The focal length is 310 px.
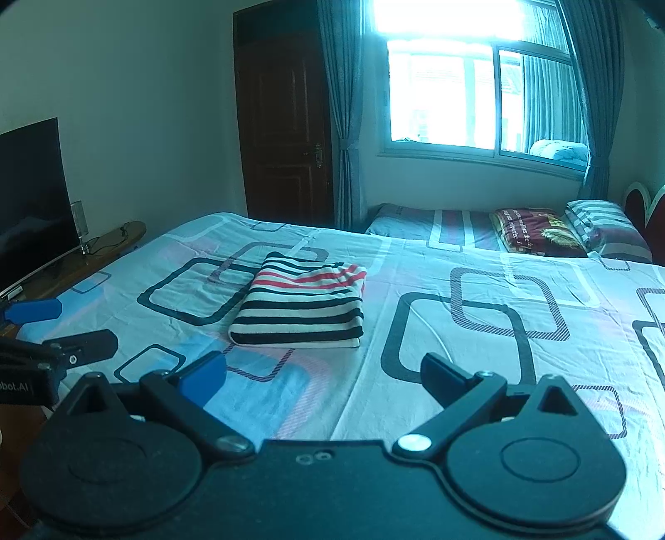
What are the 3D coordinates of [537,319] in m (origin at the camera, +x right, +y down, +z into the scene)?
(0.425, 0.073, 0.525)

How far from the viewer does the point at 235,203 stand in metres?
2.60

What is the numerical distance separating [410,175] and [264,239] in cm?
153.9

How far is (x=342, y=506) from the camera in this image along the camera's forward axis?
44mm

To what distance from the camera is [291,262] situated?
71.2 cm

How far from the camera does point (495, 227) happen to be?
1.74 metres

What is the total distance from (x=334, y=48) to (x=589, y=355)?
228.7 cm

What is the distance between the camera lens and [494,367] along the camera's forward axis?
436 millimetres

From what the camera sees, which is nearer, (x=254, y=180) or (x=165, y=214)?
(x=165, y=214)

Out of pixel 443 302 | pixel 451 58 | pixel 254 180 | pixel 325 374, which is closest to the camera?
pixel 325 374

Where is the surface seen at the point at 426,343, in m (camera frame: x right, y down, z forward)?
(0.165, 0.102, 0.500)

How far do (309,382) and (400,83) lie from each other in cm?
227.3

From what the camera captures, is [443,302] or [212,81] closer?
[443,302]

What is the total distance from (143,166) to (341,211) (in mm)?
1484

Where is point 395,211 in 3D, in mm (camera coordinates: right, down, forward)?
(461, -502, 2081)

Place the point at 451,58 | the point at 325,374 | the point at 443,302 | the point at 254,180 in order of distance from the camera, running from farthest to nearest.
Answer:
1. the point at 254,180
2. the point at 451,58
3. the point at 443,302
4. the point at 325,374

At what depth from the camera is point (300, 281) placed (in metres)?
0.63

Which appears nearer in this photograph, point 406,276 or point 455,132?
point 406,276

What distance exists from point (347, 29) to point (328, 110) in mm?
668

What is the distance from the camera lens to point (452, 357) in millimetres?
467

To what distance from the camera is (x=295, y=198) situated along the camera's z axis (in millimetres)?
2486

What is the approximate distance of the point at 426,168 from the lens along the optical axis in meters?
2.05

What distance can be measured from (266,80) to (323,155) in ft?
2.68
